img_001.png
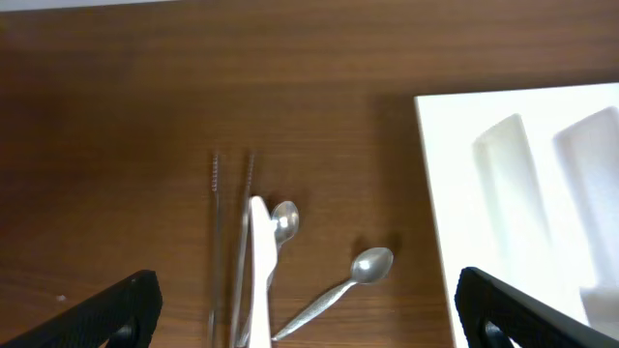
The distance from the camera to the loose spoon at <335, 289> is 0.297 m.
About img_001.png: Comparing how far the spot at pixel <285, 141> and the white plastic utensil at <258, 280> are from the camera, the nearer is the white plastic utensil at <258, 280>.
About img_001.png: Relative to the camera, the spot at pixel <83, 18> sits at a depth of 0.452 m.
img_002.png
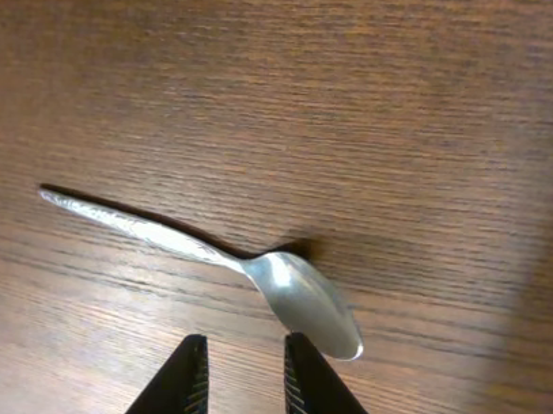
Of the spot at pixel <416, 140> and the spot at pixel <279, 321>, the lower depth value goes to the spot at pixel <416, 140>.
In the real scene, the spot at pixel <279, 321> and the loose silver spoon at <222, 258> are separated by 0.031 m, point to point.
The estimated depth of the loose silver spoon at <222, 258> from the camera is 0.153 m.
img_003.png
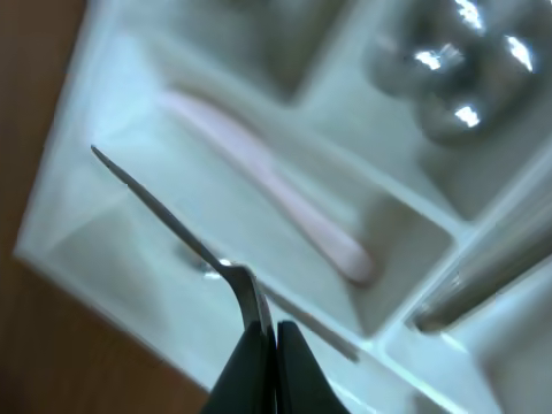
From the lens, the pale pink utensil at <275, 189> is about 0.243 m away.
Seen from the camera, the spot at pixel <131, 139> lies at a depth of 0.240 m.
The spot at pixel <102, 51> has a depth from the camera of 0.197 m.
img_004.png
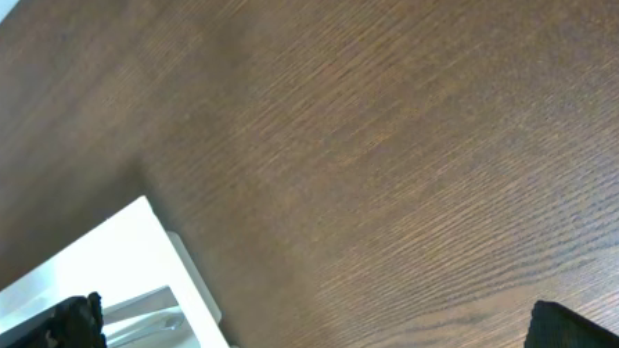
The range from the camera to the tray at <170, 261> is 0.313 m.
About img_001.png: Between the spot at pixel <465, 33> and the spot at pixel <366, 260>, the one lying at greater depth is the spot at pixel <465, 33>.
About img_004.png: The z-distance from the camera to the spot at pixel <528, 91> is 0.271 m.
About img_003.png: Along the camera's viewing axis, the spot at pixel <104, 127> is 0.218 m out.
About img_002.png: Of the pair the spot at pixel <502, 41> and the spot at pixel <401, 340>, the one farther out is the spot at pixel <401, 340>.
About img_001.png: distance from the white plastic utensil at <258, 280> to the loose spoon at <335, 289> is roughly 0.074 m
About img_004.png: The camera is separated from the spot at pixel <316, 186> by 0.322 m.
